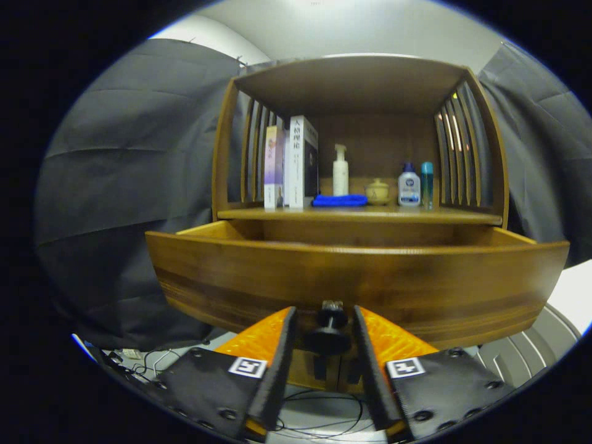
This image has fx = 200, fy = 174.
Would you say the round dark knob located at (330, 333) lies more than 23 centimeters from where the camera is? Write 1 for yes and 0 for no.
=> 0
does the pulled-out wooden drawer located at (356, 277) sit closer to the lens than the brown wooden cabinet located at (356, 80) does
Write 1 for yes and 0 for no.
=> 1
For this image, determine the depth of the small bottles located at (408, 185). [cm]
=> 47.6 centimeters
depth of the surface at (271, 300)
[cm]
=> 16.7 centimeters
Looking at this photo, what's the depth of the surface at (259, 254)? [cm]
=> 16.1 centimeters
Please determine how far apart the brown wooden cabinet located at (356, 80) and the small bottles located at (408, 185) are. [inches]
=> 14.1 inches
